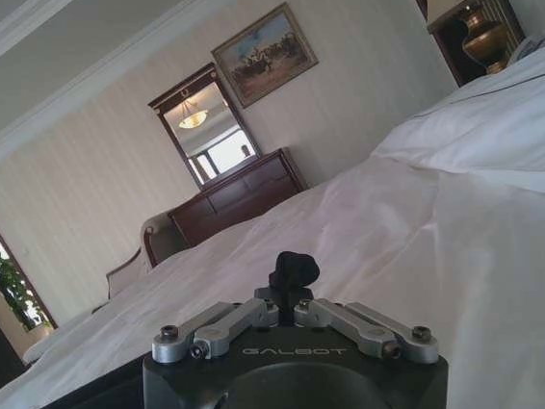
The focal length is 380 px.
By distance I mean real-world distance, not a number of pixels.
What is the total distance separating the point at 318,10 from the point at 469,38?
161.0 centimetres

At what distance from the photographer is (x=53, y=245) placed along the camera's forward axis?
3967 mm

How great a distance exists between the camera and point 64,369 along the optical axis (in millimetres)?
789

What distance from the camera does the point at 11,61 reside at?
2.814 m

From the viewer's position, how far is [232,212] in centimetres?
318.8

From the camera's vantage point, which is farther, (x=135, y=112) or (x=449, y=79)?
(x=135, y=112)

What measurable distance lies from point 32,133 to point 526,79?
4.329 metres

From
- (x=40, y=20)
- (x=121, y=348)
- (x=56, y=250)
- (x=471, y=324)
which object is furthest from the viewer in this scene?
(x=56, y=250)

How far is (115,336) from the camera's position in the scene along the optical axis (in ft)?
2.558

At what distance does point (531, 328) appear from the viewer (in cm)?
22.3

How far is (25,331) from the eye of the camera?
4532 millimetres

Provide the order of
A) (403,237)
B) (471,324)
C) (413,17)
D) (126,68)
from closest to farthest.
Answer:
1. (471,324)
2. (403,237)
3. (413,17)
4. (126,68)

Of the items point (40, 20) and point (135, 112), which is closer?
point (40, 20)

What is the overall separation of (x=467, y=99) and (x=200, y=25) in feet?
10.563

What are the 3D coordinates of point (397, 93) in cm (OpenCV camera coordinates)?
(108.2, -96.2, 330.0)

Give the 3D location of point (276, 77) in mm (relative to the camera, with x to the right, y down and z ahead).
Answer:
(39, -1146, 3410)

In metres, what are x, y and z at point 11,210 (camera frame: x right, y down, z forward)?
(-2.815, 0.062, 3.965)

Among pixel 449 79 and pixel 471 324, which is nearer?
pixel 471 324

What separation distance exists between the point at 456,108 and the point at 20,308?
5.408 meters

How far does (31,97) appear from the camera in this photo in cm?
343.2

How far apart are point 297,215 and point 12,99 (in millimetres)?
3415

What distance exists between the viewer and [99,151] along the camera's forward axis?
373.8 cm

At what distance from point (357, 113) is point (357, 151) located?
33.9cm
